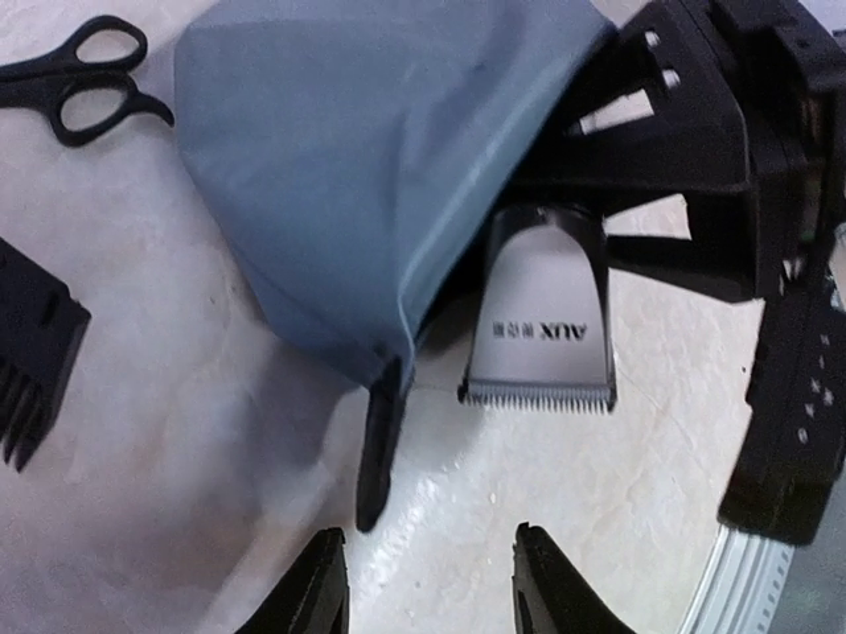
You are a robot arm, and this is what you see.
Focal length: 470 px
Ranking the objects by how close they appear to the image's bottom edge, closest first, does the long black comb at x=42, y=322 rank above the grey pouch at x=357, y=132?
yes

With image x growing to the right, if the target is the long black comb at x=42, y=322 and the gripper is at the clipper at x=542, y=355, is the error (target x minus gripper x) negative or positive?
negative

In a horizontally flipped copy of this photo, which side would the clipper at x=542, y=355 be on compared with the grey pouch at x=357, y=132, left or right?
left

Cropping in from just one edge, from which edge, bottom or top, would the long black comb at x=42, y=322 survive longer than the grey pouch at x=357, y=132?
top

Would a small pan to the left move the long black comb at x=42, y=322 closer to the edge of the picture?
no

